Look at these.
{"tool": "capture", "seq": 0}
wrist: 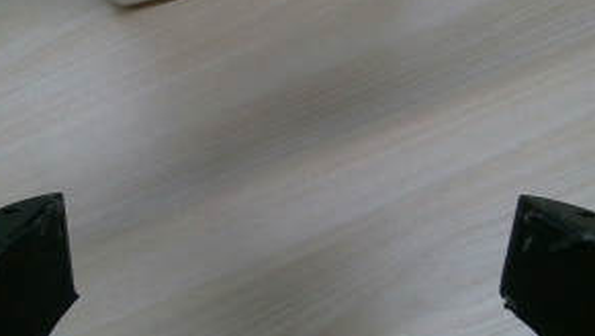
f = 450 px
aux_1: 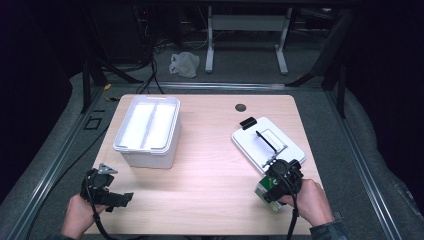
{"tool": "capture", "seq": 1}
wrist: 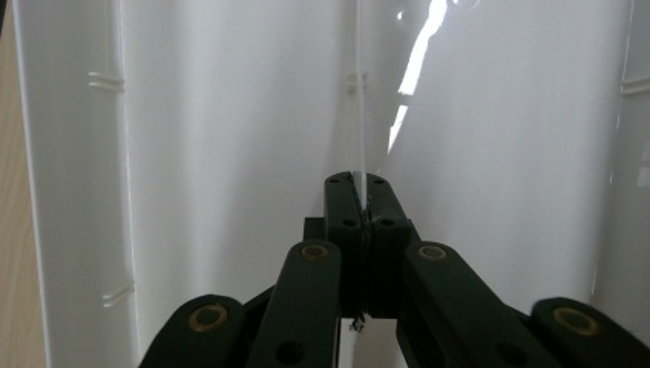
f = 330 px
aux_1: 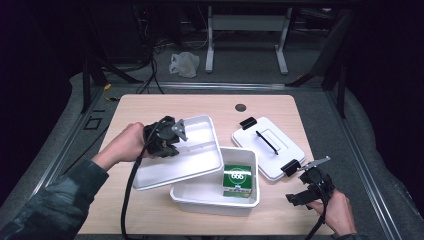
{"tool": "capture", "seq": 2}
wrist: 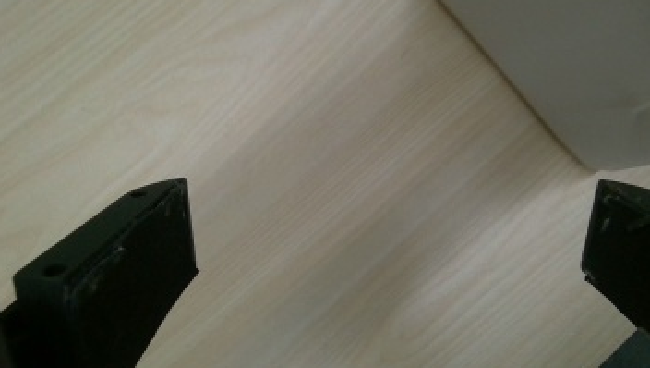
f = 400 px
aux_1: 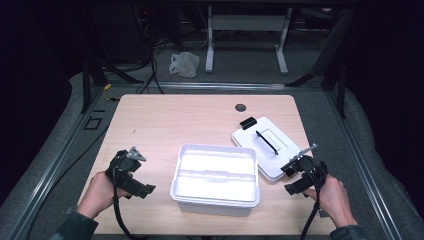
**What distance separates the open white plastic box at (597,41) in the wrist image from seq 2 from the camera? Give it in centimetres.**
13.2 centimetres.

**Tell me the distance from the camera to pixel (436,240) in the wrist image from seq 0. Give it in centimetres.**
17.1 centimetres.

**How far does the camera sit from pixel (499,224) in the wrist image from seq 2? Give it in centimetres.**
20.0 centimetres.

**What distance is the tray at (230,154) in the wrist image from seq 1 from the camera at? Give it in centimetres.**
16.9 centimetres.

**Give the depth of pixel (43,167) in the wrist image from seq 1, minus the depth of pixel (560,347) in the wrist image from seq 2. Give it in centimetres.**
-6.4 centimetres.

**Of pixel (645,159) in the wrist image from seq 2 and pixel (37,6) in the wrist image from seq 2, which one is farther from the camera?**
Pixel (37,6) in the wrist image from seq 2.

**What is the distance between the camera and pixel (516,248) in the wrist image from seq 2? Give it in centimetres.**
19.8 centimetres.

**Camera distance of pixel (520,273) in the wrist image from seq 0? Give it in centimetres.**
9.4 centimetres.

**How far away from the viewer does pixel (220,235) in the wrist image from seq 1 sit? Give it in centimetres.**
17.5 centimetres.

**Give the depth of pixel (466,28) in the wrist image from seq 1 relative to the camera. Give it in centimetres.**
14.6 centimetres.

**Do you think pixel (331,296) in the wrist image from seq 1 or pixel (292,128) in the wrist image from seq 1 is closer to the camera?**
Pixel (331,296) in the wrist image from seq 1.

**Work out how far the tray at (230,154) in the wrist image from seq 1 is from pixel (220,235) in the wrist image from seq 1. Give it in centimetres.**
4.3 centimetres.

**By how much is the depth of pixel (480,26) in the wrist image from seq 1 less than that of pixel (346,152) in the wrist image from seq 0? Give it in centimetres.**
3.1 centimetres.

